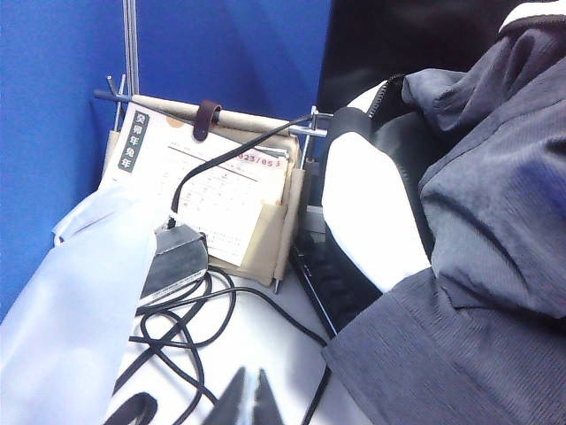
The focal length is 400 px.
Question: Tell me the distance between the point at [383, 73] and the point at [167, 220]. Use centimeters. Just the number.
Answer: 26.6

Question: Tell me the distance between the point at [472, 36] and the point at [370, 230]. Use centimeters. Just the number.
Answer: 27.6

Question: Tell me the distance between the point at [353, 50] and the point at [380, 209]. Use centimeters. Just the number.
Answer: 22.7

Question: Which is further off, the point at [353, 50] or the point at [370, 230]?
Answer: point at [353, 50]

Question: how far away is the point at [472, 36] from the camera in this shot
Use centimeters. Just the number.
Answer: 40.3

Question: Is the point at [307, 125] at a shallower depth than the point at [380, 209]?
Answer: nope

